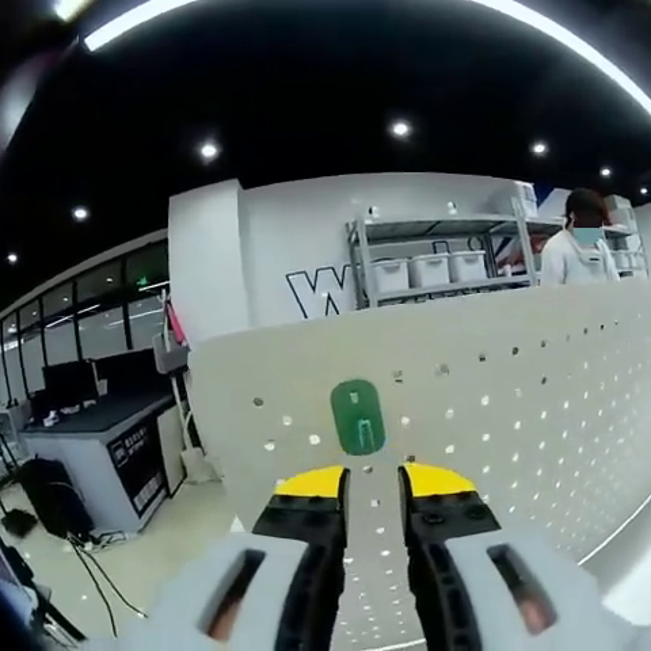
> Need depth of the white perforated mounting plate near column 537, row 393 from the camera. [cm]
The white perforated mounting plate near column 537, row 393 sits about 16.9 cm away.
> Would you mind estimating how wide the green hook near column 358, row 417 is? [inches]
It measures about 1.0 in.
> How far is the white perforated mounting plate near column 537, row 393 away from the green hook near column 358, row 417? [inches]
That's roughly 4.9 in.
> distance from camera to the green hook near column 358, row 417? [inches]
Looks like 5.9 in.
